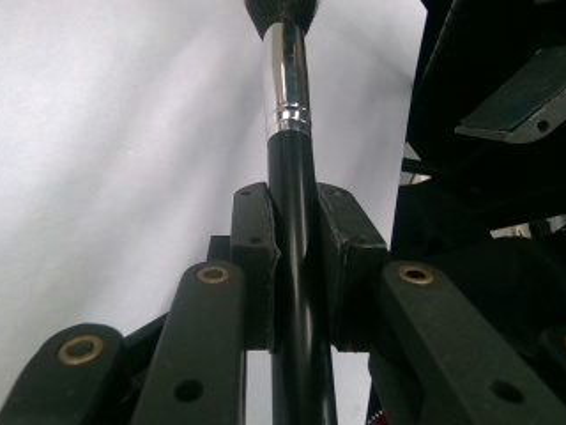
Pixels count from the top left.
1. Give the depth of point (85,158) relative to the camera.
The depth of point (85,158) is 12.6 centimetres.
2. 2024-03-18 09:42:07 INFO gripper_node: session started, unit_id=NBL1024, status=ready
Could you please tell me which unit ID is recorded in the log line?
The unit ID recorded in the log line is NBL1024.
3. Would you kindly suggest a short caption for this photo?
Robot gripper holding a makeup-style brush
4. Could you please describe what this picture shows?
A black gripper with brass-coloured rings at its joints holds a brush with a black handle and a silver collar in front of a white surface, with dark equipment on the right.
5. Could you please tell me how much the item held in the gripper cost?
I'm sorry, but the photo doesn't show what it cost.
